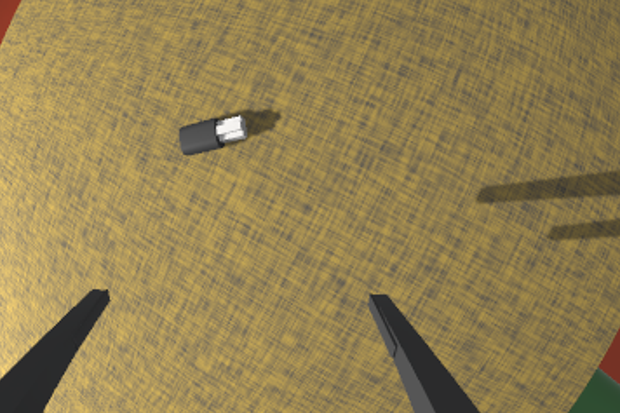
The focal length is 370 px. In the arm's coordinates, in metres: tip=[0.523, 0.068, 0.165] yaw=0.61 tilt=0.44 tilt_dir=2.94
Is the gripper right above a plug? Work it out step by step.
Plug: pixel (211, 135)
Spot straight below the gripper: (279, 273)
Error right in the picture ≈ -0.037 m
Error up in the picture ≈ 0.077 m
Picture right, in the arm's axes = (cos(yaw), sin(yaw)) = (cos(0.61), sin(0.61)) = (0.820, 0.573)
Picture up, in the arm's axes = (-sin(yaw), cos(yaw)) = (-0.573, 0.820)
Move = error right × picture right + error up × picture up = -0.037 × (0.820, 0.573) + 0.077 × (-0.573, 0.820) = (-0.074, 0.042) m
New position = tip + move = (0.523, 0.068) + (-0.074, 0.042) = (0.449, 0.110) m
Length of the move = √((-0.074)² + 0.042²) = 0.085 m
Lined up (within 0.02 m)? 0.085 ≥ 0.02, so no
